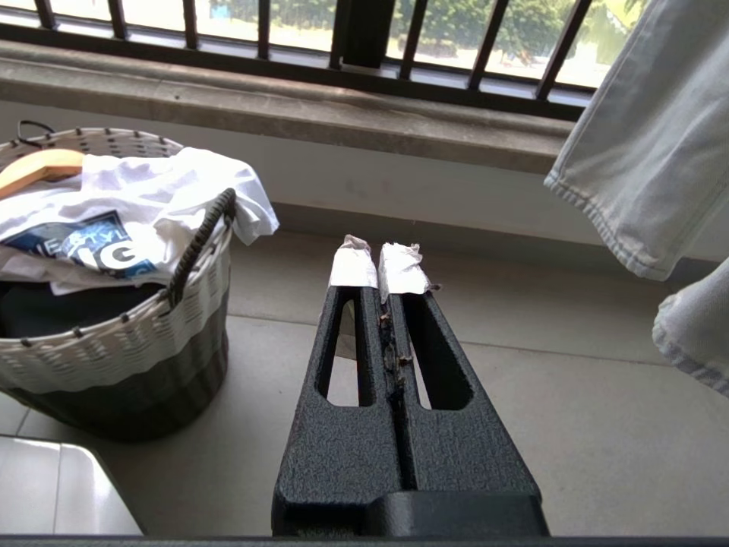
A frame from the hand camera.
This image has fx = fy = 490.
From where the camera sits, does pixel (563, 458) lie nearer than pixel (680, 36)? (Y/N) N
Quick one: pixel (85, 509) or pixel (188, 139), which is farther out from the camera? pixel (188, 139)
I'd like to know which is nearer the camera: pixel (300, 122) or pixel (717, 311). pixel (717, 311)
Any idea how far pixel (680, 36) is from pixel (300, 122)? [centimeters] roughly 56.4 cm
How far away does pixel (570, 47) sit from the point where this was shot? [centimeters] roughly 85.1 cm
